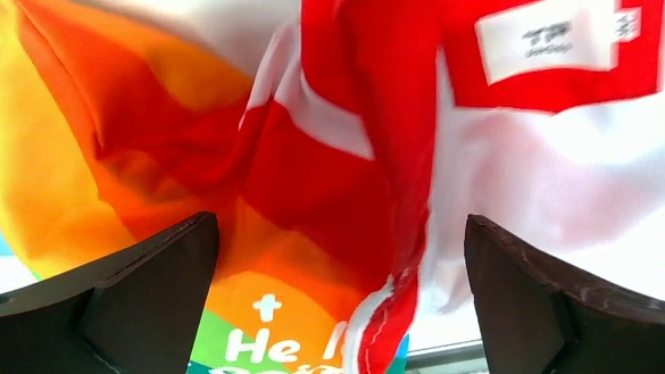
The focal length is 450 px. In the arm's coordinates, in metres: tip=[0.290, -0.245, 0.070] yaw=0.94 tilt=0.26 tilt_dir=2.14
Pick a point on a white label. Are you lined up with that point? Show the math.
White label: at (572, 30)
Where the gripper would land: (336, 189)
Offset right in the image ≈ 0.092 m
Offset up in the image ≈ 0.046 m
Image right, in the arm's axes = (cos(yaw), sin(yaw)) = (cos(0.94), sin(0.94)) = (0.590, 0.808)
Image up, in the arm's axes = (-sin(yaw), cos(yaw)) = (-0.808, 0.590)
Move = offset right × image right + offset up × image up = 0.092 × (0.590, 0.808) + 0.046 × (-0.808, 0.590) = (0.017, 0.101) m
Target = tip + move = (0.290, -0.245) + (0.017, 0.101) = (0.307, -0.144) m
Length of the move = √(0.017² + 0.101²) = 0.102 m
Lined up (within 0.02 m)? 0.102 ≥ 0.02, so no
